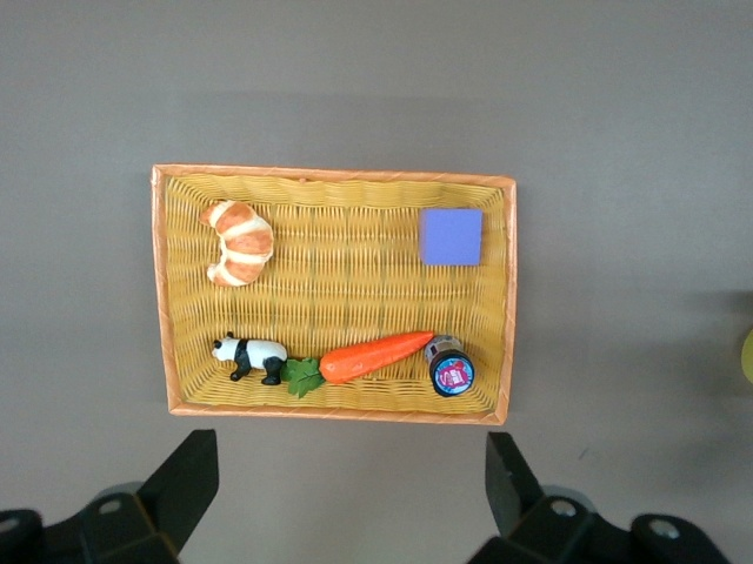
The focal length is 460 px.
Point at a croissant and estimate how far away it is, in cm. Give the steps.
Pixel: (247, 240)
Edges: (233, 201), (244, 285)
Size in the image = √((244 - 233)² + (285 - 201)²) = 85 px
Actual size ≈ 9.6 cm
Distance = focal length × actual size / size in the image = 460 × 9.6 / 85 = 52.0 cm
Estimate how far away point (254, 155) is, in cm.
54.7
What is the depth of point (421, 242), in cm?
52.4
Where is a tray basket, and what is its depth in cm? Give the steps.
Pixel: (346, 281)
Edges: (156, 288), (514, 300)
Size in the image = √((514 - 156)² + (300 - 288)²) = 358 px
Actual size ≈ 39.8 cm
Distance = focal length × actual size / size in the image = 460 × 39.8 / 358 = 51.1 cm
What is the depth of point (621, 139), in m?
0.549
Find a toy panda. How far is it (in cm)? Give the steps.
Pixel: (267, 355)
Edges: (212, 352), (281, 367)
Size in the image = √((281 - 212)² + (367 - 352)²) = 71 px
Actual size ≈ 8.7 cm
Distance = focal length × actual size / size in the image = 460 × 8.7 / 71 = 56.4 cm
